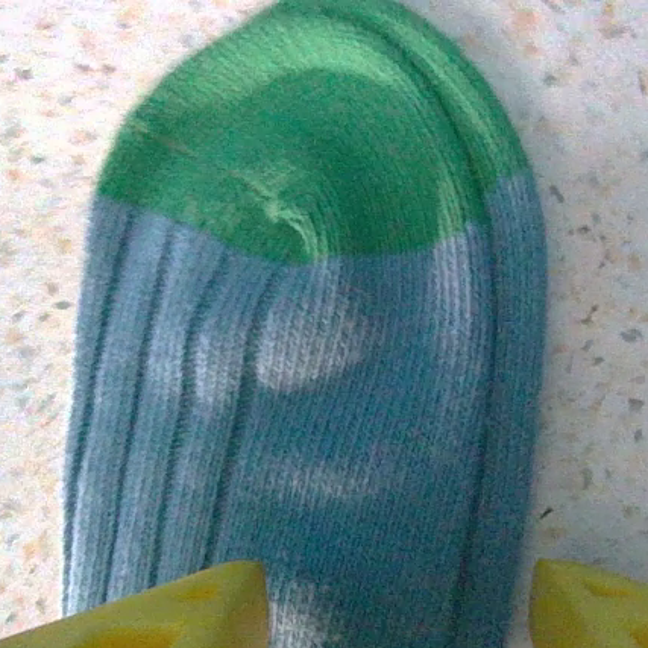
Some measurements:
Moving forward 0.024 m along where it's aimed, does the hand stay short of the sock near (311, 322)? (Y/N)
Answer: Y
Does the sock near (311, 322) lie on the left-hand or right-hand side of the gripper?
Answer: The sock near (311, 322)? left.
